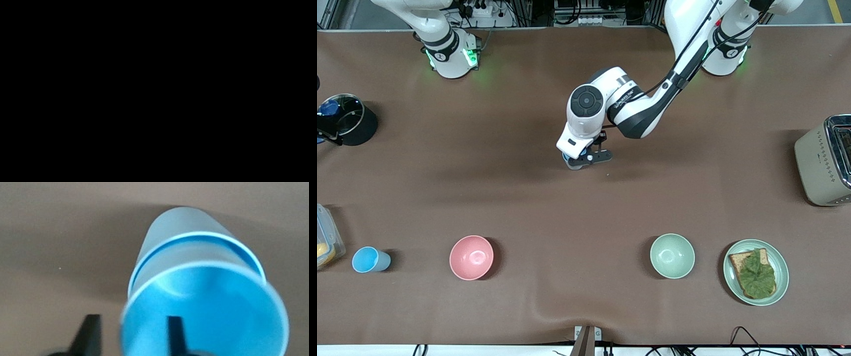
1. am i left of the blue cup @ 199,307
Yes
2. how much further forward from the jaw tips to the blue cup @ 199,307
A rough figure will do.
3 in
